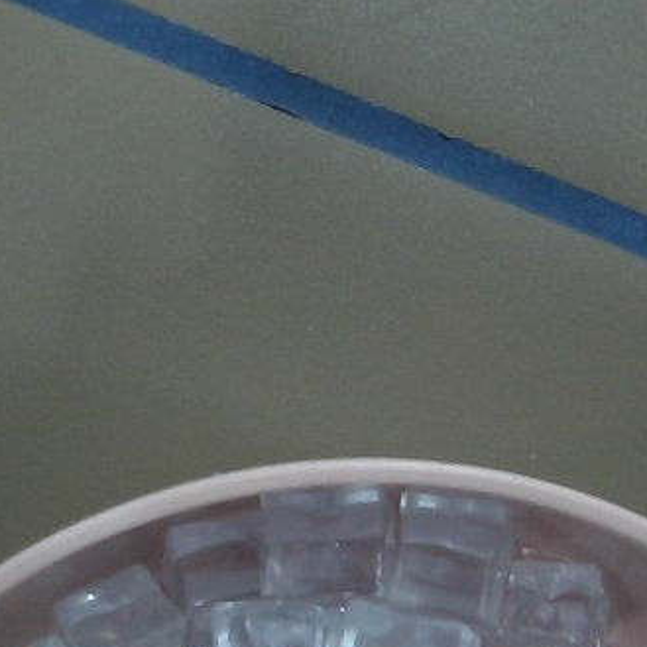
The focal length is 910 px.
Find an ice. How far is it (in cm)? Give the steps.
Position in the image: (329, 535)
Endpoints: (266, 542), (390, 542)
Size in the image = 390 - 266 = 124 px
Actual size ≈ 2.5 cm
Distance = focal length · actual size / size in the image = 910 · 2.5 / 124 = 18.3 cm
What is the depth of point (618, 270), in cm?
22.8
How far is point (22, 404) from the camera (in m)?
0.227
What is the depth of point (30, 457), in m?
0.229
